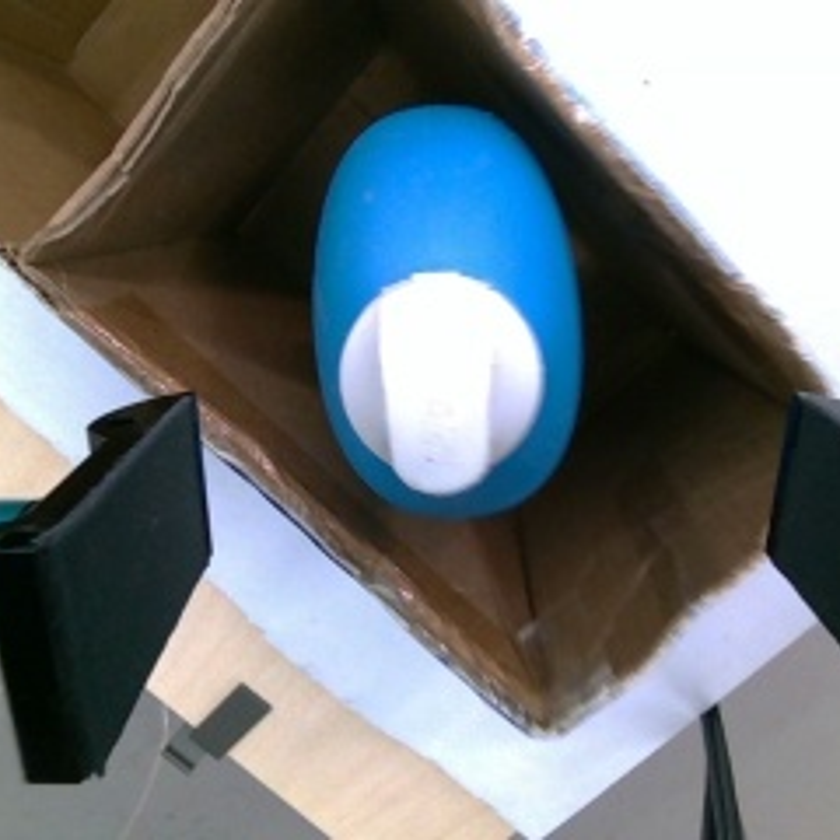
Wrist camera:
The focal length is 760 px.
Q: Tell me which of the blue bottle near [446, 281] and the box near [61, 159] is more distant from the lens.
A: the box
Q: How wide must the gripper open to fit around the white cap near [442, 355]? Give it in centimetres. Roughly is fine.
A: approx. 3 cm
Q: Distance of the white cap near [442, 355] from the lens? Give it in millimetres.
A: approx. 117 mm
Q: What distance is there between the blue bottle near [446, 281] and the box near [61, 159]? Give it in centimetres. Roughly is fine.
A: approx. 14 cm
